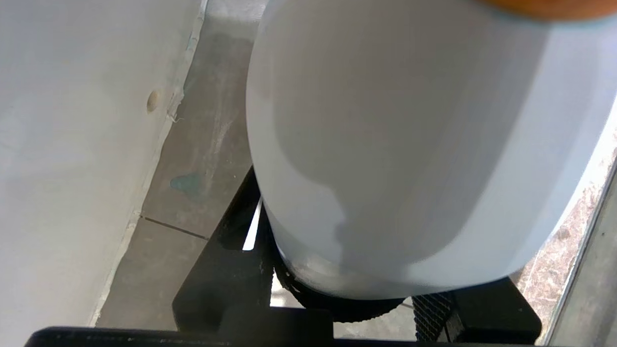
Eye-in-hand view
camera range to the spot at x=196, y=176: 26.6 cm.
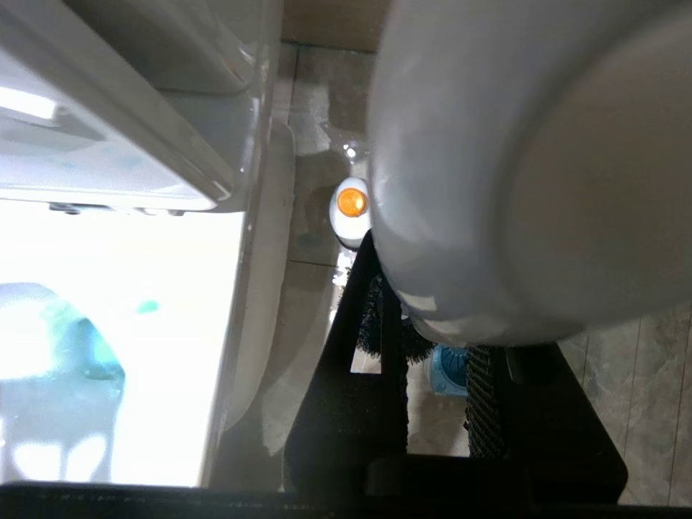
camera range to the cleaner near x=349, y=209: 51.6 cm.
